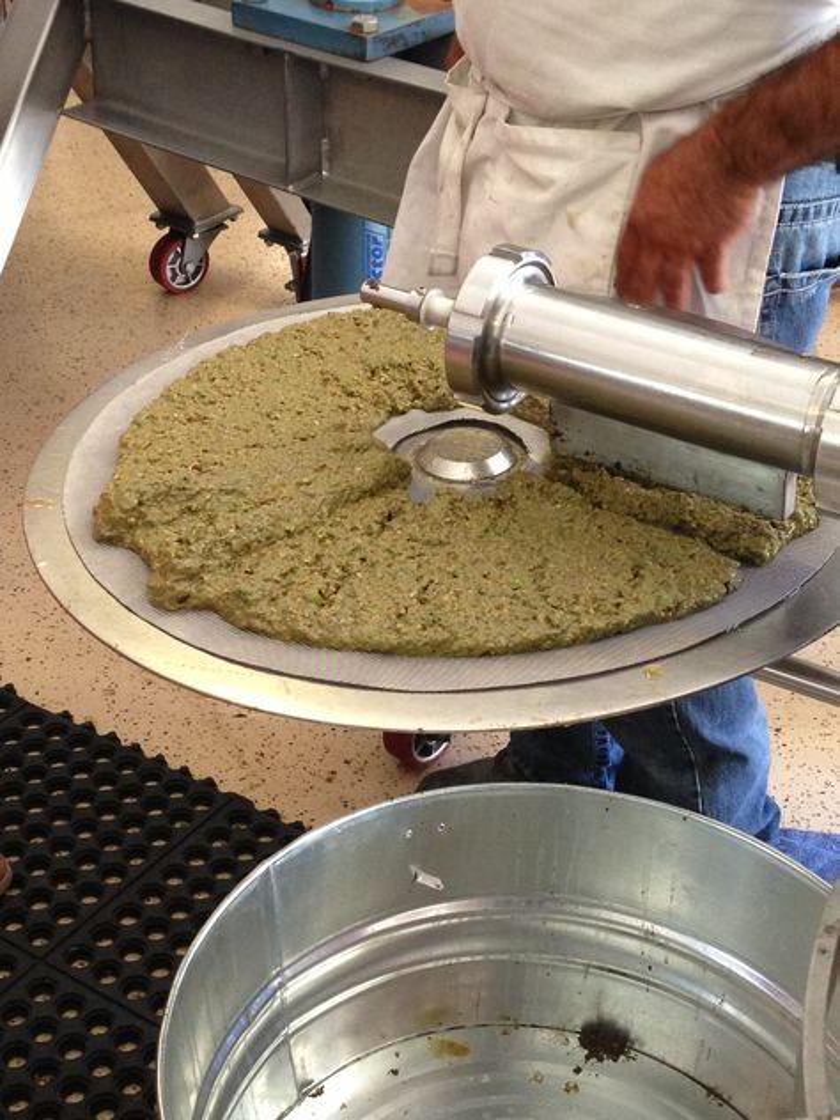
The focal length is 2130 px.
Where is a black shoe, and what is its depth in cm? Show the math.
Position in the image: (474, 773)
Opposite edges: (417, 787), (516, 766)
Size in the image = √((516 - 417)² + (787 - 766)²) = 101 px
Real size ≈ 11.7 cm
Depth = focal length · real size / size in the image = 2130 · 11.7 / 101 = 246.7 cm
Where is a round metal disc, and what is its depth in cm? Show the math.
Position in the image: (466, 454)
Opposite edges: (417, 456), (514, 452)
Size in the image = √((514 - 417)² + (456 - 452)²) = 97 px
Real size ≈ 8.2 cm
Depth = focal length · real size / size in the image = 2130 · 8.2 / 97 = 180.1 cm
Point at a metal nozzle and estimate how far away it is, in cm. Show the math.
Position in the image: (410, 302)
Opposite edges: (360, 289), (451, 312)
Size in the image = √((451 - 360)² + (312 - 289)²) = 94 px
Real size ≈ 7.0 cm
Depth = focal length · real size / size in the image = 2130 · 7.0 / 94 = 158.6 cm
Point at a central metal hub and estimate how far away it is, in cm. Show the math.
Position in the image: (463, 449)
Opposite edges: (378, 438), (550, 451)
Size in the image = √((550 - 378)² + (451 - 438)²) = 172 px
Real size ≈ 14.6 cm
Depth = focal length · real size / size in the image = 2130 · 14.6 / 172 = 180.8 cm
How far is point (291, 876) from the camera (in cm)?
156.0
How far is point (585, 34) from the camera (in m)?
1.81
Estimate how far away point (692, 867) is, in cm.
160.1
